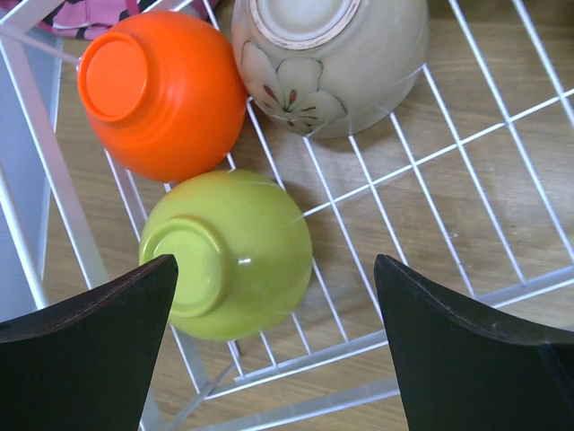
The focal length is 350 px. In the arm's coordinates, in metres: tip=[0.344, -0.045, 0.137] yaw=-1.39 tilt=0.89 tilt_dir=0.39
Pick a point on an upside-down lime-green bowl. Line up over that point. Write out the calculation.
Upside-down lime-green bowl: at (229, 250)
Going straight down, the gripper lands at: (305, 250)
Gap right in the picture ≈ -0.031 m
Gap up in the picture ≈ 0.003 m
Picture right, in the arm's axes = (cos(yaw), sin(yaw)) = (cos(-1.39), sin(-1.39)) = (0.180, -0.984)
Picture up, in the arm's axes = (-sin(yaw), cos(yaw)) = (0.984, 0.180)
Move = gap right × picture right + gap up × picture up = -0.031 × (0.180, -0.984) + 0.003 × (0.984, 0.180) = (-0.003, 0.031) m
Target = tip + move = (0.344, -0.045) + (-0.003, 0.031) = (0.341, -0.014) m
Length of the move = √((-0.003)² + 0.031²) = 0.031 m
Lined up to begin with (within 0.02 m)? 0.031 ≥ 0.02, so no
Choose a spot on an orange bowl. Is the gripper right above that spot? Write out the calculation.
Orange bowl: at (157, 90)
Going straight down, the gripper lands at: (305, 250)
Gap right in the picture ≈ -0.073 m
Gap up in the picture ≈ 0.089 m
Picture right, in the arm's axes = (cos(yaw), sin(yaw)) = (cos(-1.39), sin(-1.39)) = (0.180, -0.984)
Picture up, in the arm's axes = (-sin(yaw), cos(yaw)) = (0.984, 0.180)
Move = gap right × picture right + gap up × picture up = -0.073 × (0.180, -0.984) + 0.089 × (0.984, 0.180) = (0.074, 0.088) m
Target = tip + move = (0.344, -0.045) + (0.074, 0.088) = (0.418, 0.043) m
Length of the move = √(0.074² + 0.088²) = 0.115 m
Lined up (within 0.02 m)? 0.115 ≥ 0.02, so no
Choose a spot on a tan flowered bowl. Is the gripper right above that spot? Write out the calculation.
Tan flowered bowl: at (331, 55)
Going straight down, the gripper lands at: (305, 250)
Gap right in the picture ≈ 0.022 m
Gap up in the picture ≈ 0.093 m
Picture right, in the arm's axes = (cos(yaw), sin(yaw)) = (cos(-1.39), sin(-1.39)) = (0.180, -0.984)
Picture up, in the arm's axes = (-sin(yaw), cos(yaw)) = (0.984, 0.180)
Move = gap right × picture right + gap up × picture up = 0.022 × (0.180, -0.984) + 0.093 × (0.984, 0.180) = (0.095, -0.005) m
Target = tip + move = (0.344, -0.045) + (0.095, -0.005) = (0.439, -0.050) m
Length of the move = √(0.095² + (-0.005)²) = 0.095 m
Lined up (within 0.02 m)? 0.095 ≥ 0.02, so no
